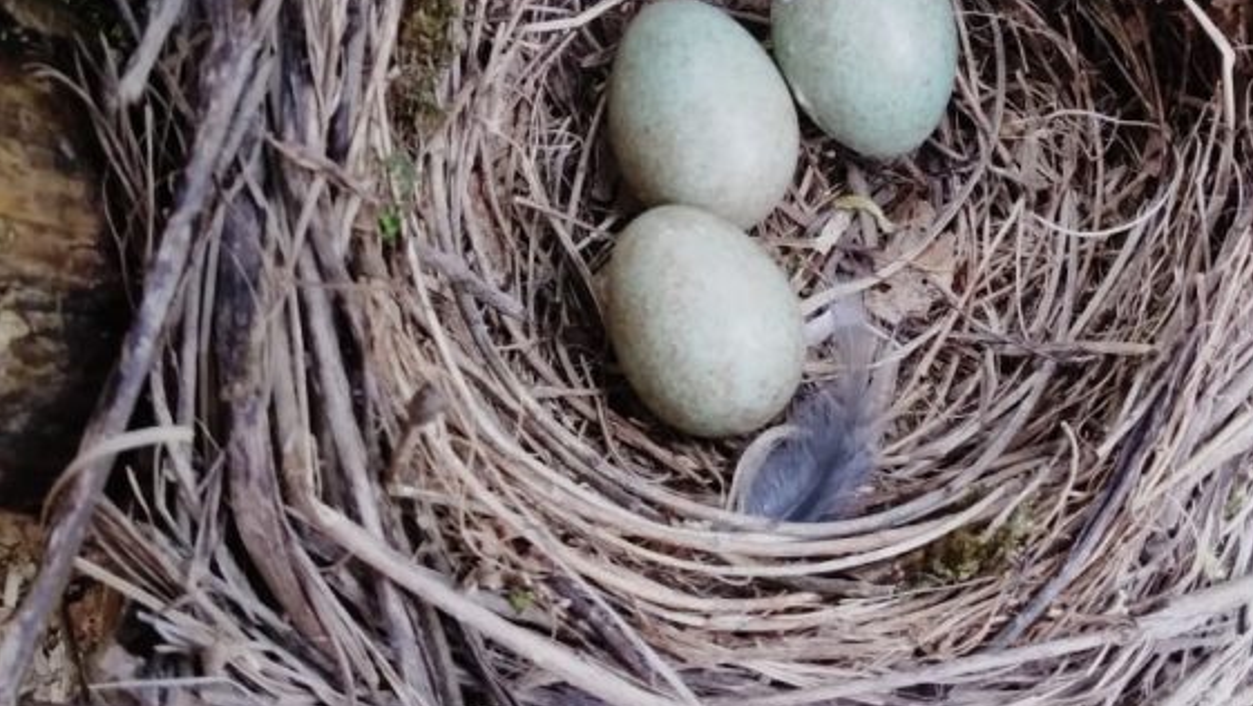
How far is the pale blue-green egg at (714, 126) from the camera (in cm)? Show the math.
Edge pixels: (702, 1), (702, 211)
Actual span: about 2.3 cm
Apparent span = 211 - 1 = 210 px
Focal length: about 2210 px
Distance from the camera = focal length * actual span / apparent span = 2210 * 2.3 / 210 = 24.2 cm
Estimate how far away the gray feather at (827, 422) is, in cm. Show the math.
Edge pixels: (863, 301), (737, 512)
Actual span: about 2.7 cm
Apparent span = sqrt((863 - 737)^2 + (512 - 301)^2) = 246 px
Distance from the camera = focal length * actual span / apparent span = 2210 * 2.7 / 246 = 24.3 cm
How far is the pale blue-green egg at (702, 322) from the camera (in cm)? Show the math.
Edge pixels: (702, 210), (702, 438)
Actual span: about 2.4 cm
Apparent span = 438 - 210 = 228 px
Distance from the camera = focal length * actual span / apparent span = 2210 * 2.4 / 228 = 23.3 cm
